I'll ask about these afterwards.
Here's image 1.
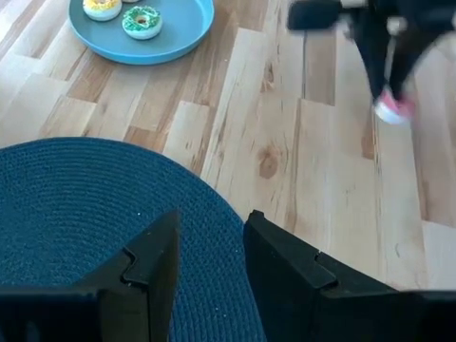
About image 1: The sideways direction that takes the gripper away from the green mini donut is right.
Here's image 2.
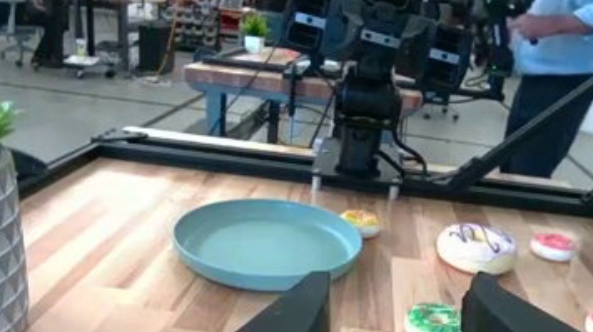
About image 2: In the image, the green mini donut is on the right.
